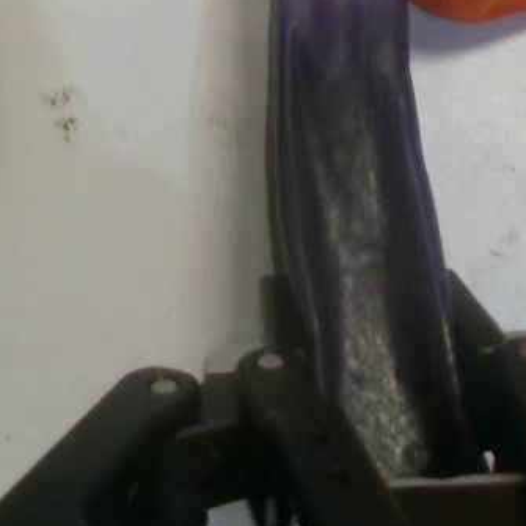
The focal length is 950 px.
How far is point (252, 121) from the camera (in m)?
0.242
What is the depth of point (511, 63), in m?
0.245
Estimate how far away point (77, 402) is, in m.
0.225
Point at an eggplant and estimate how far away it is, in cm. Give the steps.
Location: (357, 247)
Endpoints: (268, 150), (418, 128)
Size in pixels = √((418 − 268)² + (150 − 128)²) = 152 px
Real size ≈ 2.9 cm
Distance from the camera = focal length × real size ÷ size in pixels = 950 × 2.9 ÷ 152 = 18.1 cm
